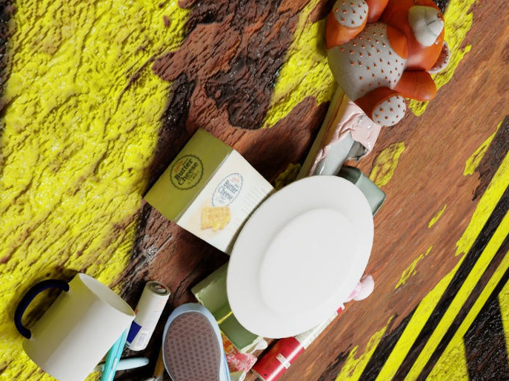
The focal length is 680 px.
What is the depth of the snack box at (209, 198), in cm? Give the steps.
Endpoints: (171, 162), (249, 216)
True span ≈ 11.6 cm
Span in the image = √((249 − 171)² + (216 − 162)²) = 95 px
Depth = focal length × true span / span in the image = 680 × 11.6 / 95 = 83.0 cm
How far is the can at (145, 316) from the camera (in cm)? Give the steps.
Endpoints: (159, 282), (131, 350)
True span ≈ 9.5 cm
Span in the image = √((159 − 131)² + (350 − 282)²) = 74 px
Depth = focal length × true span / span in the image = 680 × 9.5 / 74 = 87.3 cm
